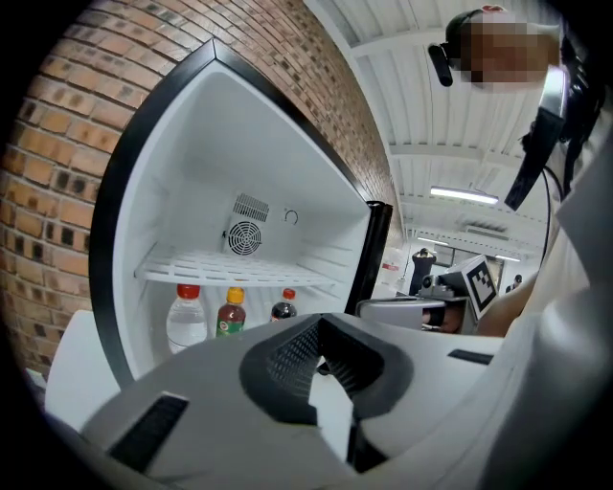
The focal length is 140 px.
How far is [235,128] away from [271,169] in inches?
4.17

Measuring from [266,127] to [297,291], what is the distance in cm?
39.6

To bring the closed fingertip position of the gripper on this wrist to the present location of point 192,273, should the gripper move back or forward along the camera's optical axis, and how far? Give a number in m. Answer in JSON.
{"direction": "forward", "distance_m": 0.027}

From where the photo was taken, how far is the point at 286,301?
0.317m

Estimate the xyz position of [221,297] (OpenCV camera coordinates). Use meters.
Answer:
(-0.229, 0.139, 0.299)

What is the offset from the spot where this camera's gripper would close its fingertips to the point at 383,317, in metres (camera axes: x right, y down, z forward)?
(0.071, 0.038, 0.039)

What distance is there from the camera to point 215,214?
0.261 m

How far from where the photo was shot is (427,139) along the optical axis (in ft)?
4.610

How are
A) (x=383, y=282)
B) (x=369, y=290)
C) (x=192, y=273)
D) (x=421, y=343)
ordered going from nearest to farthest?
(x=421, y=343)
(x=192, y=273)
(x=369, y=290)
(x=383, y=282)

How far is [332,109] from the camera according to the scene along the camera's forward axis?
0.662m

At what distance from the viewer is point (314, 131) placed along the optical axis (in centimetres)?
15.7

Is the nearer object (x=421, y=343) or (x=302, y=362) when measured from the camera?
(x=421, y=343)

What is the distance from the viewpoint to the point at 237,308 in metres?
0.240

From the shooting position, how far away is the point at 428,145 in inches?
59.57

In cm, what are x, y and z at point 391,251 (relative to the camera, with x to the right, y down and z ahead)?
(87.1, 13.0, 156.5)

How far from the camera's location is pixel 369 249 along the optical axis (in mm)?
339

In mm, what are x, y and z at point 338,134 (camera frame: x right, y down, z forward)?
(135, -643, 756)

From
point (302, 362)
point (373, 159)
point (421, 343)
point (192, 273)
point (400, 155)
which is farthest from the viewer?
point (400, 155)

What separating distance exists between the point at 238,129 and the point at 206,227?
0.201m

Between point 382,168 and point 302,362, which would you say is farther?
point 382,168

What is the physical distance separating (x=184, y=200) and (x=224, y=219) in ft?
0.295

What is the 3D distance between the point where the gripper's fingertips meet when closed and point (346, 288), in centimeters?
24.4

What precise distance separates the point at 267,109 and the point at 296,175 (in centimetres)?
13.7

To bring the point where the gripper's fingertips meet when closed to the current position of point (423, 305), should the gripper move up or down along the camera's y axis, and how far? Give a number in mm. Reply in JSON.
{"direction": "down", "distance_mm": 24}

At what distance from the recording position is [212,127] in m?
0.131

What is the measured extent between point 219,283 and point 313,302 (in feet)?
0.911

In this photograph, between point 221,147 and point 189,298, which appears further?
point 221,147
